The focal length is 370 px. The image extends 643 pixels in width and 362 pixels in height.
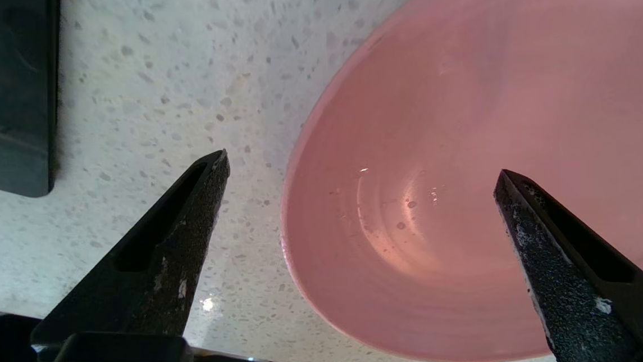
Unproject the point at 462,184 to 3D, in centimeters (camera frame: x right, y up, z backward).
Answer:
(6.4, -0.2, -16.3)

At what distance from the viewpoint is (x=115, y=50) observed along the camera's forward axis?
0.129 m

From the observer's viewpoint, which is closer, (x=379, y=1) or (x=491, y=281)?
(x=379, y=1)

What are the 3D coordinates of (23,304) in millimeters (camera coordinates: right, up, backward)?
(-156, -65, -193)

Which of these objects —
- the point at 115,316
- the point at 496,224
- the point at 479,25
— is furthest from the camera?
the point at 496,224

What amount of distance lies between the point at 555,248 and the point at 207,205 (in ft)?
0.310

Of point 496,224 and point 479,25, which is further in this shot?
point 496,224

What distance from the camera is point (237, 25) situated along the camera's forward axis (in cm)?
12.8

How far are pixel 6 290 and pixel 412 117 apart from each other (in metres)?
0.217

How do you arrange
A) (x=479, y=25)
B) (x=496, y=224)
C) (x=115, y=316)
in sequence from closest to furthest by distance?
(x=115, y=316) < (x=479, y=25) < (x=496, y=224)

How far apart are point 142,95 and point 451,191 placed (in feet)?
0.438

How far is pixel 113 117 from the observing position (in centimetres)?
14.2

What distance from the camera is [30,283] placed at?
0.186 m

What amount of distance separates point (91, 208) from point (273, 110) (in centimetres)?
9.4

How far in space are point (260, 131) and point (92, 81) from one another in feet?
0.204

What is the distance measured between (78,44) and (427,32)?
119 millimetres

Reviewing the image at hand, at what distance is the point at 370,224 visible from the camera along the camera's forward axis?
0.171m

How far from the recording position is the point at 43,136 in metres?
0.138

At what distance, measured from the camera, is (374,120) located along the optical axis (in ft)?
0.468

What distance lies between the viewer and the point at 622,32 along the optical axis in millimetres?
127

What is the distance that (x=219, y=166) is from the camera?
120mm

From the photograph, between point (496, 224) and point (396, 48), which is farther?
point (496, 224)

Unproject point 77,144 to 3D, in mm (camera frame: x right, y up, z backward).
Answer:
(-97, 15, -147)
